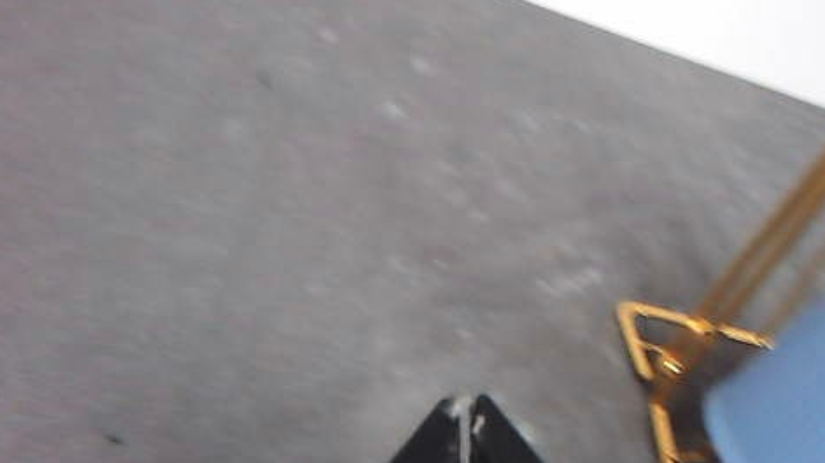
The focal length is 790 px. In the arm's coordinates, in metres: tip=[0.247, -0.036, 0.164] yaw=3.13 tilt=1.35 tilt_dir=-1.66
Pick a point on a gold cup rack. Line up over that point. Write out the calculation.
Gold cup rack: at (803, 221)
Going straight down, the gripper lands: below the image
Gap right in the image ~ 0.145 m
Gap up in the image ~ 0.169 m
Image right, in the arm's axes = (cos(yaw), sin(yaw)) = (cos(3.13), sin(3.13)) = (-1.000, 0.012)
Image up, in the arm's axes = (-sin(yaw), cos(yaw)) = (-0.012, -1.000)
Move = gap right * image right + gap up * image up = 0.145 * (-1.000, 0.012) + 0.169 * (-0.012, -1.000) = (-0.147, -0.167) m
Goal = tip + move = (0.247, -0.036) + (-0.147, -0.167) = (0.100, -0.203) m
Length of the move = sqrt((-0.147)**2 + (-0.167)**2) = 0.222 m
Already lined up (within 0.02 m)? 0.222 >= 0.02, so no
